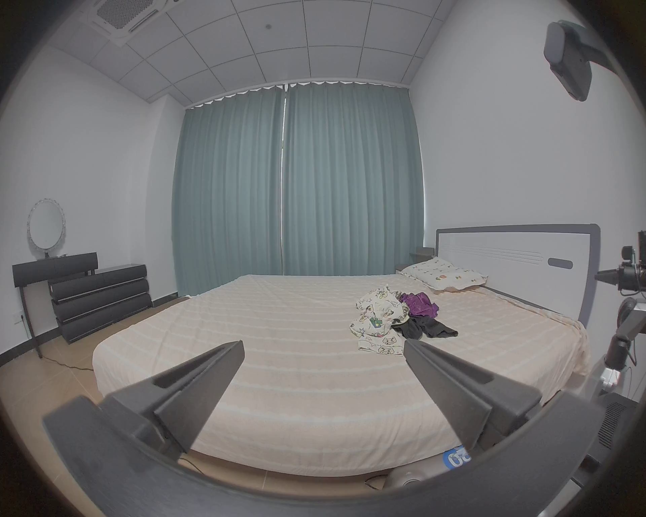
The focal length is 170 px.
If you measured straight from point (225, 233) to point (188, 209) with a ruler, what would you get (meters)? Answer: 0.69
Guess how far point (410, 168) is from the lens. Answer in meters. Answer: 1.84
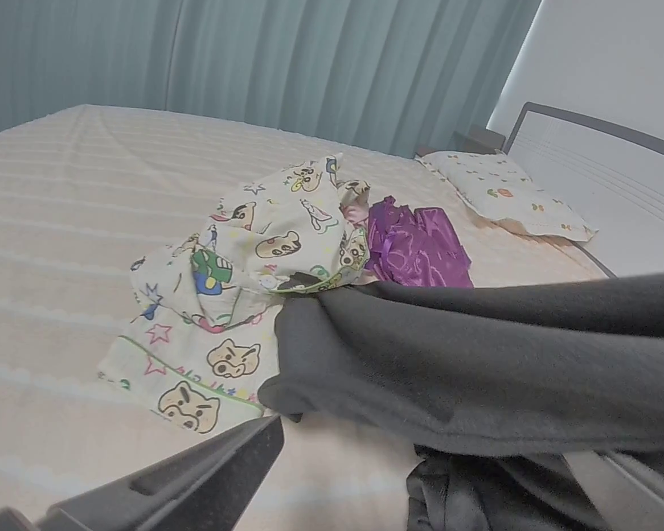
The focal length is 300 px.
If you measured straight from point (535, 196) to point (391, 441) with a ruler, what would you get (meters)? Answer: 0.87
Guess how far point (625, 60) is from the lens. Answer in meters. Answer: 0.57
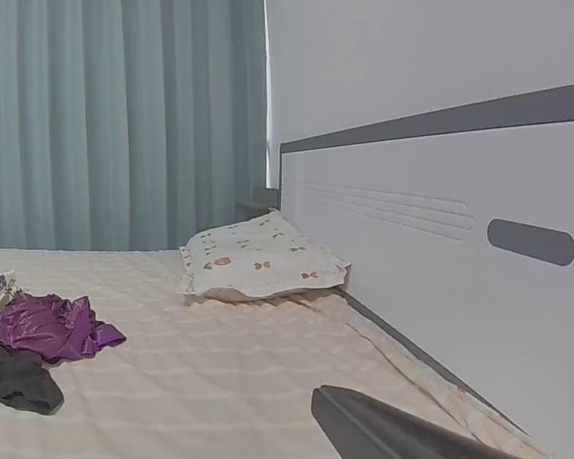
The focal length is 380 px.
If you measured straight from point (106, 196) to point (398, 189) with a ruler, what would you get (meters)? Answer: 1.44
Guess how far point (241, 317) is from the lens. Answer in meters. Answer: 0.89
